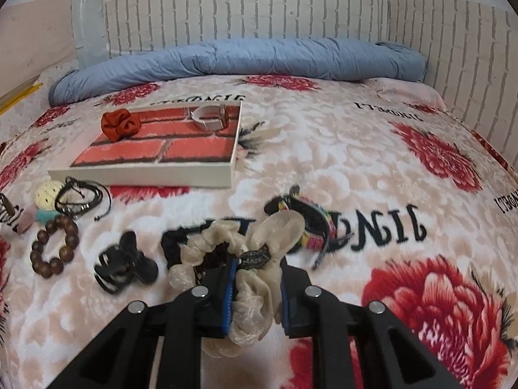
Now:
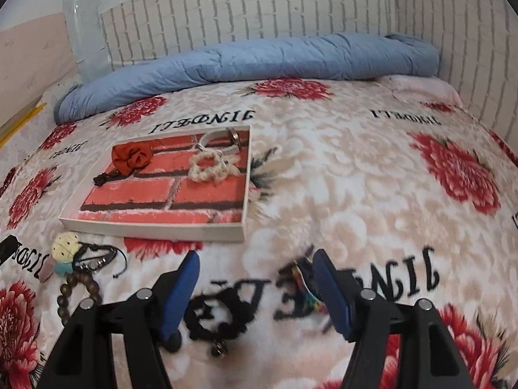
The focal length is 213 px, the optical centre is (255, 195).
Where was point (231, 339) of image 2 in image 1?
[212, 268]
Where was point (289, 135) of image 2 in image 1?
[276, 113]
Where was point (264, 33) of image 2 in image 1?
[259, 33]
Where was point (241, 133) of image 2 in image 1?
[232, 108]
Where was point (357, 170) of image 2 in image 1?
[339, 141]
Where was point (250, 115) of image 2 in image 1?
[240, 98]
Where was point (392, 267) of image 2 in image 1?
[378, 215]
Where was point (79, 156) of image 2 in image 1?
[72, 129]
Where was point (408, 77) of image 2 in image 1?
[393, 80]
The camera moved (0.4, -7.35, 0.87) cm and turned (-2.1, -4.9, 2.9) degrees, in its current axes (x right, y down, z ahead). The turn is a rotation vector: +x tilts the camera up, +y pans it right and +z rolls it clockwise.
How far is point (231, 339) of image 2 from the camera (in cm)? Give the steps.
In image 1: (212, 268)
Lens distortion: too large to triangulate
Estimated depth ≈ 16.1 cm
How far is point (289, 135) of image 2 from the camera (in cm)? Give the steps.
In image 1: (276, 113)
Lens distortion: too large to triangulate
Estimated depth ≈ 40.1 cm
